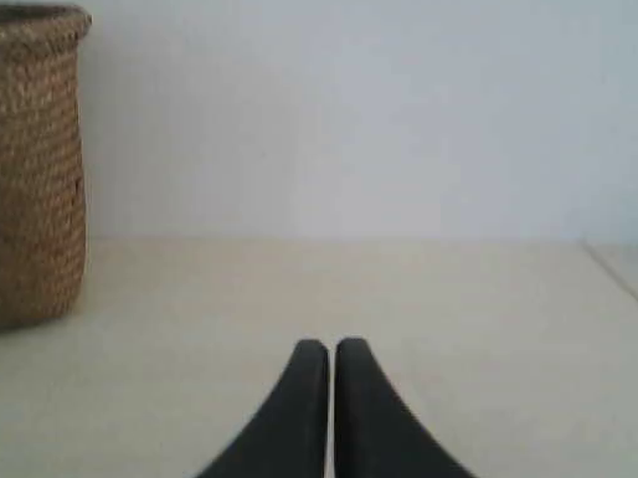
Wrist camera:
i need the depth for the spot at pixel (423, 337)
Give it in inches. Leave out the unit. 22
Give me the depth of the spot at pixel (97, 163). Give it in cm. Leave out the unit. 65
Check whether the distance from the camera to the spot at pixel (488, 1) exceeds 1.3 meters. no
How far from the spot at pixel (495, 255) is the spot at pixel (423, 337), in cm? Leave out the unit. 22
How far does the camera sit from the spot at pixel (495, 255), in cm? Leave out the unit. 73
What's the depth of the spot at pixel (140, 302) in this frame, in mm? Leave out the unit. 600
